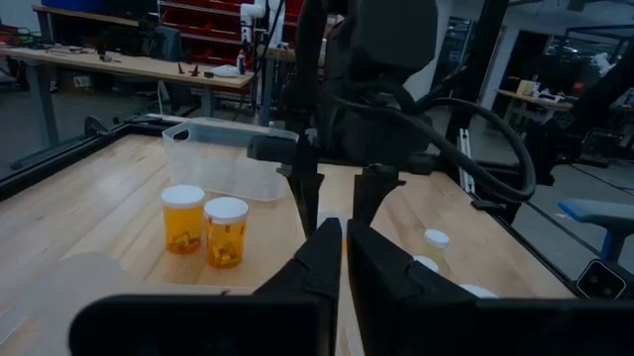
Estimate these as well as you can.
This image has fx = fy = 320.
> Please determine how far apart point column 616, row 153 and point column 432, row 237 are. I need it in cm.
approx. 514.8 centimetres
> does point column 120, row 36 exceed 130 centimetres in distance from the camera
yes
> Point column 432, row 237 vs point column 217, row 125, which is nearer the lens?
point column 432, row 237
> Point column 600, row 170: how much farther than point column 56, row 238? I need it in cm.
approx. 363.7 centimetres
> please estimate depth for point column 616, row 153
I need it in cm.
approx. 399.7 centimetres
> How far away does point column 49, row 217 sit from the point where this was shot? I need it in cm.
approx. 39.3 centimetres
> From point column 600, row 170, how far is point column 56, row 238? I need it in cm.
approx. 529.3 centimetres
